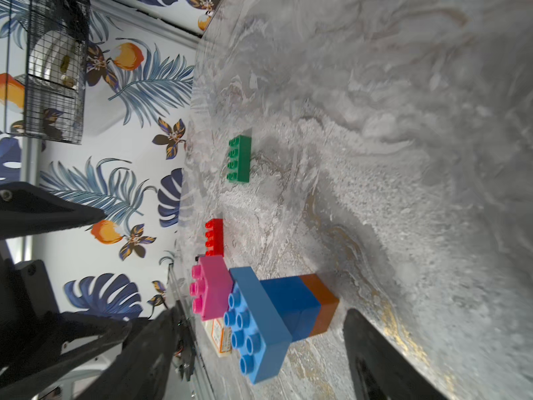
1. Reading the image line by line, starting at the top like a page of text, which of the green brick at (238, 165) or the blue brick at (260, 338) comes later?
The blue brick.
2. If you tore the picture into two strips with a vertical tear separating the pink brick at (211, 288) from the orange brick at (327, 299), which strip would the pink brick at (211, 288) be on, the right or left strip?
Left.
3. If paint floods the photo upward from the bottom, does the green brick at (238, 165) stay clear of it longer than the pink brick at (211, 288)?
Yes.
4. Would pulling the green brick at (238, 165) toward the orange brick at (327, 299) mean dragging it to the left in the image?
No.
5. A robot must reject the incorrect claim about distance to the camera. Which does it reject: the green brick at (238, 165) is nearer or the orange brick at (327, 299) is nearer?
The green brick is nearer.
